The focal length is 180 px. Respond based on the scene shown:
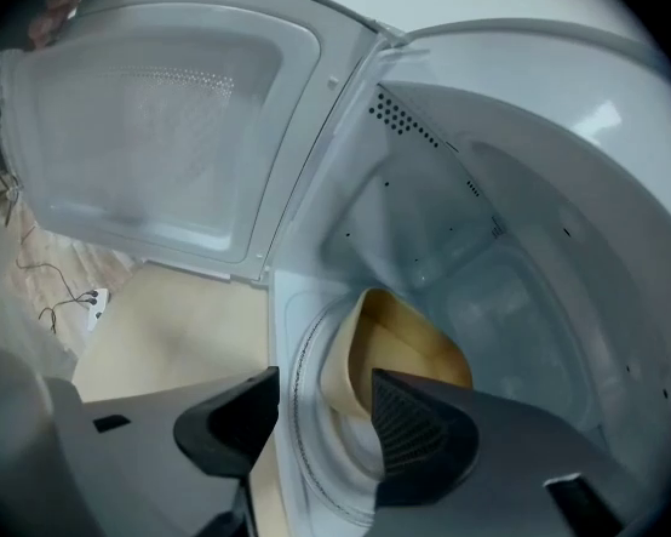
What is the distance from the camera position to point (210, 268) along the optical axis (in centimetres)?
17.5

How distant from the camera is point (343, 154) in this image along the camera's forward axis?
0.367 feet

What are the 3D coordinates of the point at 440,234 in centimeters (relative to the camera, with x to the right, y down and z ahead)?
(13.3, -4.4, 21.8)

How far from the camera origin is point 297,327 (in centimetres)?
16.3

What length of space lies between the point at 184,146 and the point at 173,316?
0.157 metres

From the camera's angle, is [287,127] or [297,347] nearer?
[287,127]

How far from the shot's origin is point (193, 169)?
106 mm

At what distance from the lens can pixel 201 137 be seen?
92 millimetres

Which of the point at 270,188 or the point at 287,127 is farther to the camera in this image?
the point at 270,188

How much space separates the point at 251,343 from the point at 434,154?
0.237 metres

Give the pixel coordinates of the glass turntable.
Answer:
[319,466]

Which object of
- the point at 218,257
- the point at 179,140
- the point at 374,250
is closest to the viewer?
the point at 179,140

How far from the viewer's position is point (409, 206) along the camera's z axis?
180 mm

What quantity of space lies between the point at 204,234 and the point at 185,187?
0.161ft

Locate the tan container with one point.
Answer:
(408,331)

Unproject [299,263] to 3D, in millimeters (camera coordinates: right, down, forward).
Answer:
(-37, -5, 189)

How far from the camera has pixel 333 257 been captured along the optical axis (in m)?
0.208

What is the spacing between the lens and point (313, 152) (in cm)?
11.2

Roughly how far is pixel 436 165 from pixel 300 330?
185mm
